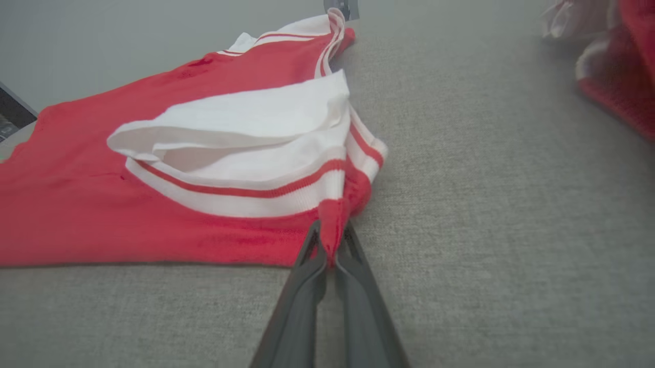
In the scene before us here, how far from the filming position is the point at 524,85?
0.14 meters

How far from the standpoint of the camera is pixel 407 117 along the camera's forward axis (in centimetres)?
14.4

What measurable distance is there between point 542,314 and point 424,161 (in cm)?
7.4

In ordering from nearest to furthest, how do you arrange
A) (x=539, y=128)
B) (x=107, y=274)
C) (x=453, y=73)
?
1. (x=539, y=128)
2. (x=107, y=274)
3. (x=453, y=73)

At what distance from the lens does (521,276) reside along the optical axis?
8.6 cm

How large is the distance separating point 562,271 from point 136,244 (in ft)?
0.61

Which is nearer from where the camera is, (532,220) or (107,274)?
(532,220)

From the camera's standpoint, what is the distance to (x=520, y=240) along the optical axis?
0.302 ft

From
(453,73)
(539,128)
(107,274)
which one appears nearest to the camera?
(539,128)

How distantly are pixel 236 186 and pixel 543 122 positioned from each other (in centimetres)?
15.0

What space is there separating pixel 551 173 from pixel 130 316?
201 mm

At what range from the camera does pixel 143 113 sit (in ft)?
0.68

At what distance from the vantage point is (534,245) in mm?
90

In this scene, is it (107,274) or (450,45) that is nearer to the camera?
(107,274)

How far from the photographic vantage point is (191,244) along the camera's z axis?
0.12m

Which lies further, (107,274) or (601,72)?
(107,274)

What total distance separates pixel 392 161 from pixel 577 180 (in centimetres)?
7.5

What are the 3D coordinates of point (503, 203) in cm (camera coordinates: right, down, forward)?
(7.1, 0.0, 10.1)

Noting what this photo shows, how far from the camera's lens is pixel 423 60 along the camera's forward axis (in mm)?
183

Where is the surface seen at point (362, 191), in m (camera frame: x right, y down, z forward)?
(0.015, -0.005, 0.109)

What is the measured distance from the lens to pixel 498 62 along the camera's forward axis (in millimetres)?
158

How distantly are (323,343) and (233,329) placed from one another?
0.130ft

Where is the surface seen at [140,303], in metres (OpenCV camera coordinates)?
(-0.090, 0.049, 0.121)
